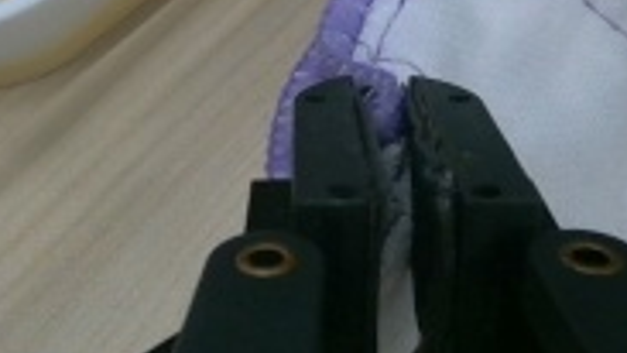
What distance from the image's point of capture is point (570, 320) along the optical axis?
0.061 meters

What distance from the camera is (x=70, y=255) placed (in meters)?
0.168

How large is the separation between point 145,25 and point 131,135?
3.4cm

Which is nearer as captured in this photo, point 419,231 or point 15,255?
point 419,231

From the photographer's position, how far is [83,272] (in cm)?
16.6

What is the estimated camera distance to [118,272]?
0.545 ft

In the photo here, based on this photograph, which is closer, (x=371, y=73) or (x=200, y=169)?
(x=371, y=73)

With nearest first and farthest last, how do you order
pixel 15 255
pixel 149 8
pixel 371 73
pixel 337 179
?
pixel 337 179 → pixel 371 73 → pixel 15 255 → pixel 149 8

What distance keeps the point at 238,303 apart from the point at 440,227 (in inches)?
1.02

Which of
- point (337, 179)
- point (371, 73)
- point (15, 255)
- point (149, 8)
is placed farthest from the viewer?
point (149, 8)

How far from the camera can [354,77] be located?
0.333 ft

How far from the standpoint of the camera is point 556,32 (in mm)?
126

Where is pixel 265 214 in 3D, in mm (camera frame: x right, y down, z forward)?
(-5, 4, 82)

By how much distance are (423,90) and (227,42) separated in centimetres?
10.8

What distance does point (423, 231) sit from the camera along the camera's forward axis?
0.284ft

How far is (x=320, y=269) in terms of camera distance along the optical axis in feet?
0.225

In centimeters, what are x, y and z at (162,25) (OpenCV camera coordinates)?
(-4.1, -4.1, 19.8)

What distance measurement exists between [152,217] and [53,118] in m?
0.038

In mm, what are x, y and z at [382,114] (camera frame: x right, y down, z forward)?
(9, -8, 100)

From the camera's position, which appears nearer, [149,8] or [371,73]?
[371,73]

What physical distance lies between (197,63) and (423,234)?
12.0 cm

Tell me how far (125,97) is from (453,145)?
0.122 metres

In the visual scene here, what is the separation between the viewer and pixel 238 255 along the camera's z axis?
7.0 centimetres
